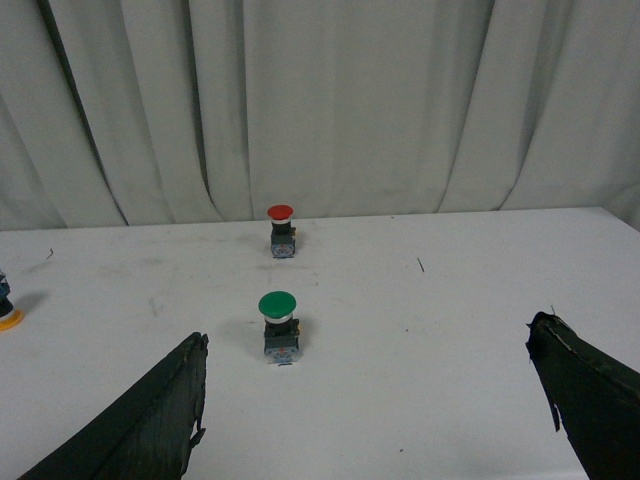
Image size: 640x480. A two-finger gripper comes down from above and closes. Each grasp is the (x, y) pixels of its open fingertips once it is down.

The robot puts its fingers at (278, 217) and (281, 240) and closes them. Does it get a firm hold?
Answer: Yes

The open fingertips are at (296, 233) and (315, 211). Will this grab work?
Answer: No

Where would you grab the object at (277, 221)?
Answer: [[262, 226], [301, 227]]

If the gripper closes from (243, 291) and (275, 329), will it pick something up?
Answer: No

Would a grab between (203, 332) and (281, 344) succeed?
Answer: No

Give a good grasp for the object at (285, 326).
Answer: [[252, 326], [308, 324]]

